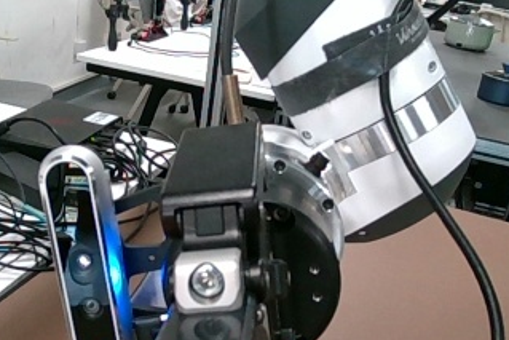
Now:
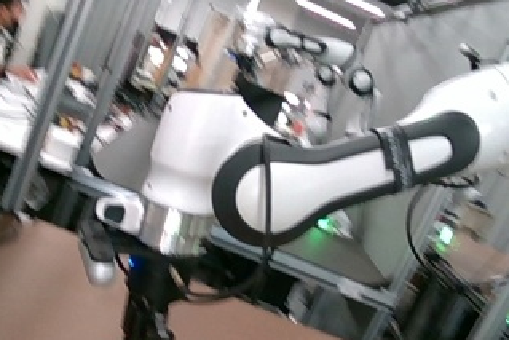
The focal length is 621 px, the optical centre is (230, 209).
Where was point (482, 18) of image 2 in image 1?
out of view
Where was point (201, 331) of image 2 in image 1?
[428, 256]
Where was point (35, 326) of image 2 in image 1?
hidden
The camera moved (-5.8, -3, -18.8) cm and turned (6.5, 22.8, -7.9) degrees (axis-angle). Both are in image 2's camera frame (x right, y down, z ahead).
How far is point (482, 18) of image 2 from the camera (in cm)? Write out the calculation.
In image 1: out of view, so can't triangulate
Depth by eye ~ 235.4 cm
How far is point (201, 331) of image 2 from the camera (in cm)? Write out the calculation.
In image 1: (428, 256)
Lens distortion: small
Corrected for the turn = (428, 256) rotated by (-6.5, -22.8, 7.9) degrees = (163, 334)
Shift in x = 163 - 201 = -38 px
Pixels from centre = 163 - 230 = -67 px
Depth = (focal length * move right - pixels from centre * move ahead) / shift = (621 * (-5.8) - (-67) * (-18.8)) / (-38) = (-3601.8 - 1259.6) / (-38) = -4861.4 / (-38) = 127.9 cm
